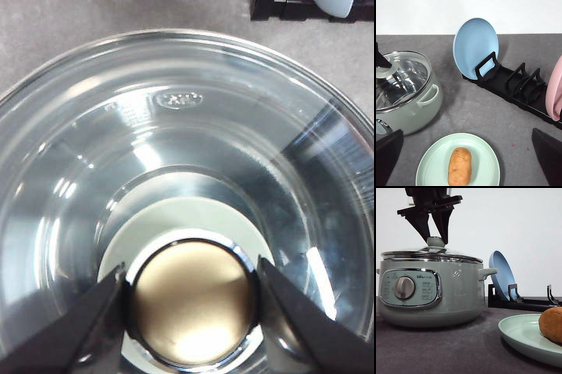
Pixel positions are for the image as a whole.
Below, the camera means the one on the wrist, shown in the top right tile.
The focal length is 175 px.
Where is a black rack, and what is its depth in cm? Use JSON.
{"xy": [522, 90], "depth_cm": 50.1}
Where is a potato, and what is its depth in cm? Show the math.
Pixel: (459, 165)
Endpoints: (448, 166), (471, 166)
Size in the image = 471 - 448 = 23 px
Real size ≈ 5.1 cm
Distance = focal length · real size / size in the image = 175 · 5.1 / 23 = 38.8 cm
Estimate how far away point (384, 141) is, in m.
0.09
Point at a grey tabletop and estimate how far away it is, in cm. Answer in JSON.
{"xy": [468, 113], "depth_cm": 55.1}
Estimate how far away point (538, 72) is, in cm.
53.4
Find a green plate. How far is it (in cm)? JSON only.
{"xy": [433, 166], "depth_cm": 44.7}
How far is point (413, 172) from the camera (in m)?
0.46
